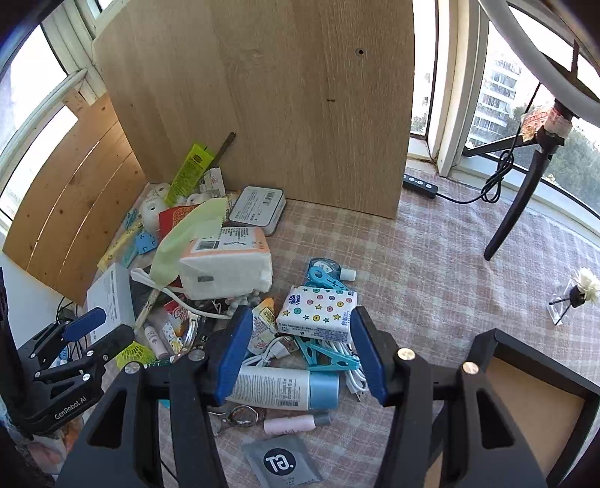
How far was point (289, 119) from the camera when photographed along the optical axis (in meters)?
0.237

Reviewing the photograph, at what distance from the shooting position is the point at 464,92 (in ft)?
0.572

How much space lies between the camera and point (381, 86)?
0.168 m

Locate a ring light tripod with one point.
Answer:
[525,188]

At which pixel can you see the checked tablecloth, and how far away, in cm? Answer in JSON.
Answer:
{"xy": [431, 263], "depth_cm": 25.2}

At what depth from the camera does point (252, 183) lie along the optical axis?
0.345 meters

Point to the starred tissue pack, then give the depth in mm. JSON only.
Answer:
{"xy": [319, 312], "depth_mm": 215}

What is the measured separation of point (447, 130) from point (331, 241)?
0.236m

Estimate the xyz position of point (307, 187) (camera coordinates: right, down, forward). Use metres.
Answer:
(0.009, -0.086, 0.310)

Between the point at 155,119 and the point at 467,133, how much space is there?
0.505 m

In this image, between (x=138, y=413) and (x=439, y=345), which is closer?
(x=138, y=413)

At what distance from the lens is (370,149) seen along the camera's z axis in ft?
0.748

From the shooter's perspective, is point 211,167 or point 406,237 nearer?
point 406,237

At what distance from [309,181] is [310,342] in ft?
0.662

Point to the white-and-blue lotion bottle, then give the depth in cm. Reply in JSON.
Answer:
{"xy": [285, 389], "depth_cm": 19.3}

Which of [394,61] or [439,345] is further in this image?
[439,345]

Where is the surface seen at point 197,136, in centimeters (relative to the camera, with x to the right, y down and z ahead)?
(-16.3, -17.8, 30.5)

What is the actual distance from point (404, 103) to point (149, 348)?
0.435 m

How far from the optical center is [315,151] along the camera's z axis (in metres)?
0.259

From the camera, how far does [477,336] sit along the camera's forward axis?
0.191 meters

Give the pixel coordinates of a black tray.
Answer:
(525,405)

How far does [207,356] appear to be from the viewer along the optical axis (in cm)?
7.4
